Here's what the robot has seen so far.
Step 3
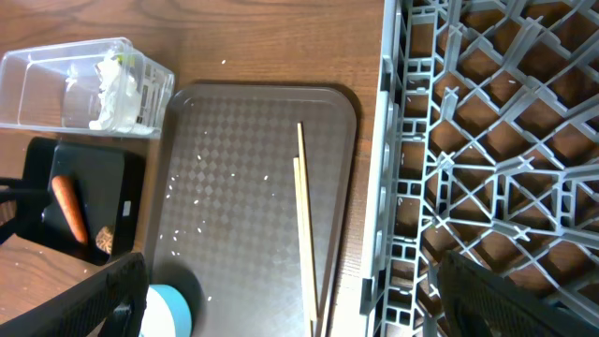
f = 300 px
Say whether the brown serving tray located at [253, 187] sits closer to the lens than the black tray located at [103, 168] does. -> Yes.
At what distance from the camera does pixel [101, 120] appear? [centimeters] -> Approximately 45.2 cm.
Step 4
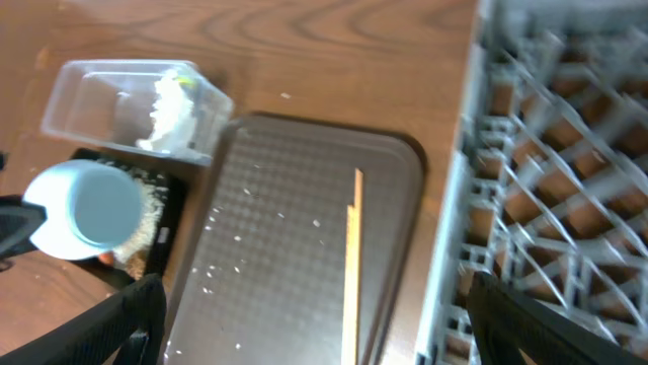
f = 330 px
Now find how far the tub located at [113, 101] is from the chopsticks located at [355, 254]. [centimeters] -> About 56.3 cm apart.
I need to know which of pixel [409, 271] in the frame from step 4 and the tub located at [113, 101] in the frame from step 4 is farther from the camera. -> The tub located at [113, 101] in the frame from step 4 lies farther out.
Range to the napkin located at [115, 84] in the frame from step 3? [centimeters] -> It's 41.1 cm away.
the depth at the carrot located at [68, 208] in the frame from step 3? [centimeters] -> I'd say 52.9 cm.
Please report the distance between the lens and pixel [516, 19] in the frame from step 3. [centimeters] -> Roughly 29.8 cm from the viewpoint.
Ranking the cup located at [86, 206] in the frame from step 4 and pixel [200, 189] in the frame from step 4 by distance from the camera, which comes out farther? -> Probably pixel [200, 189] in the frame from step 4.
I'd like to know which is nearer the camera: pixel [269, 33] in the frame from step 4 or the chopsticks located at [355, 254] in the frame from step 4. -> The chopsticks located at [355, 254] in the frame from step 4 is closer.
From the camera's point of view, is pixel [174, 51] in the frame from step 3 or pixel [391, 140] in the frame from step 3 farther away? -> That would be pixel [174, 51] in the frame from step 3.
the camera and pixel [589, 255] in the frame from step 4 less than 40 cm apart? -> Yes.
